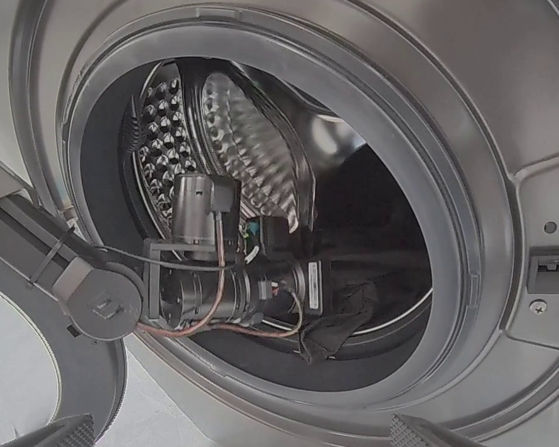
> Give me the depth of the surface at (460, 256).
0.136 m
> how far past the surface at (482, 155) is the surface at (501, 342), depth-wise
0.033 m
> Of the two, the surface at (126, 11) and the surface at (418, 76), which one is farther back?
the surface at (126, 11)
> How far does the camera sit from the surface at (482, 193)?
0.120 m
> Distance of the surface at (473, 244) from the lens?
0.131 m
> How long would a straight line from the surface at (473, 244) to the surface at (418, 76) be?
0.073 m
> From the surface at (126, 11), how far is the surface at (501, 342)?
0.259 m
